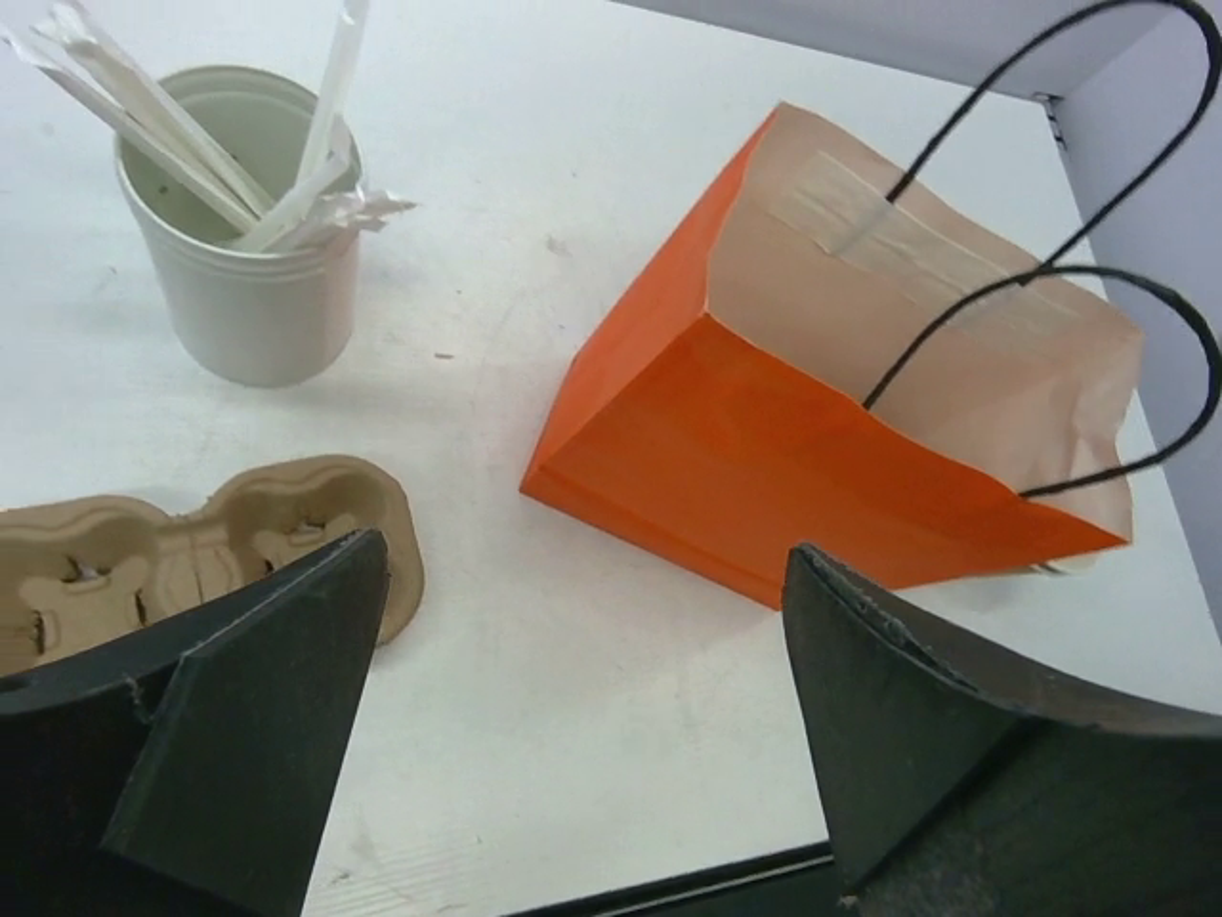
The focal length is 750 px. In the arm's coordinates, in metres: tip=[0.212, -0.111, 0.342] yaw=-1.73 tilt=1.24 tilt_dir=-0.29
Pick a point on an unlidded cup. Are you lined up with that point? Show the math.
Unlidded cup: at (264, 319)
Going straight down, the gripper lands at: (403, 666)
Error right in the picture ≈ -0.096 m
Error up in the picture ≈ 0.162 m
Picture right, in the arm's axes = (cos(yaw), sin(yaw)) = (cos(-1.73), sin(-1.73)) = (-0.159, -0.987)
Picture up, in the arm's axes = (-sin(yaw), cos(yaw)) = (0.987, -0.159)
Move = error right * picture right + error up * picture up = -0.096 * (-0.159, -0.987) + 0.162 * (0.987, -0.159) = (0.175, 0.069) m
Goal = tip + move = (0.212, -0.111) + (0.175, 0.069) = (0.387, -0.042) m
Distance to move = sqrt(0.175^2 + 0.069^2) = 0.188 m
Lined up (within 0.02 m)? 0.188 >= 0.02, so no
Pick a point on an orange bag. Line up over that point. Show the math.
Orange bag: at (711, 434)
Going straight down, the gripper lands at: (403, 666)
Error right in the picture ≈ 0.103 m
Error up in the picture ≈ 0.090 m
Picture right, in the arm's axes = (cos(yaw), sin(yaw)) = (cos(-1.73), sin(-1.73)) = (-0.159, -0.987)
Picture up, in the arm's axes = (-sin(yaw), cos(yaw)) = (0.987, -0.159)
Move = error right * picture right + error up * picture up = 0.103 * (-0.159, -0.987) + 0.090 * (0.987, -0.159) = (0.072, -0.116) m
Goal = tip + move = (0.212, -0.111) + (0.072, -0.116) = (0.284, -0.227) m
Distance to move = sqrt(0.072^2 + (-0.116)^2) = 0.137 m
Lined up already (within 0.02 m)? 0.137 >= 0.02, so no
